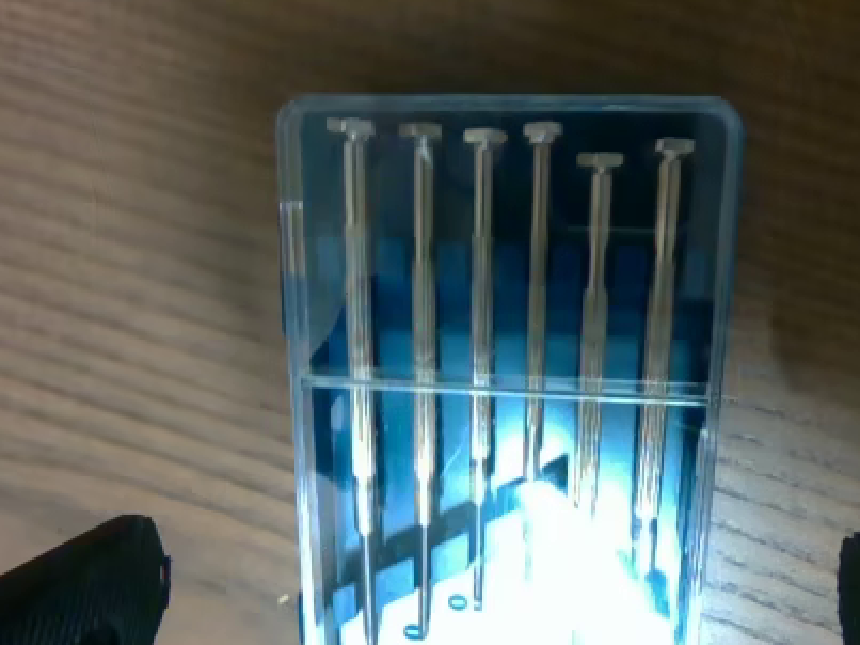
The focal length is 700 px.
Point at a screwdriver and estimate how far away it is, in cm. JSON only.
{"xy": [673, 146], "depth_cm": 11.3}
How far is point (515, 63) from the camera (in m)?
0.118
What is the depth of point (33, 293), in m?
0.136
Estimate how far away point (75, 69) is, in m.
0.127
